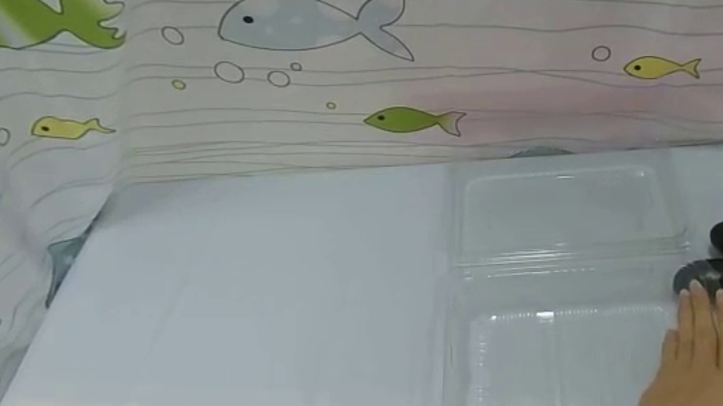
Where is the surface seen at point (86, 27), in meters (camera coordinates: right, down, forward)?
(-0.202, -0.148, 0.543)

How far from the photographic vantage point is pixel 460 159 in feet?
2.259

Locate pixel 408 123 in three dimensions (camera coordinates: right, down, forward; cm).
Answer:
(4.9, -9.1, 66.2)

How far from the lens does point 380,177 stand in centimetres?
69.4

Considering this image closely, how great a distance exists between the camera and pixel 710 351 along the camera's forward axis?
0.406 metres

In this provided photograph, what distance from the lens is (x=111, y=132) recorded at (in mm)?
641

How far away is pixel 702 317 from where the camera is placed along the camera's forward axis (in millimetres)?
429

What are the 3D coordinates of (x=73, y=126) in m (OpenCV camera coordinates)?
(-0.247, -0.076, 0.638)

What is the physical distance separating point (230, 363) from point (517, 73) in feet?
1.262

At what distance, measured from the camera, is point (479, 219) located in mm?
619

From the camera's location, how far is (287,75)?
63.4cm

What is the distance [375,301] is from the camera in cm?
58.6

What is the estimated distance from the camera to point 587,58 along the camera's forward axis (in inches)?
21.85
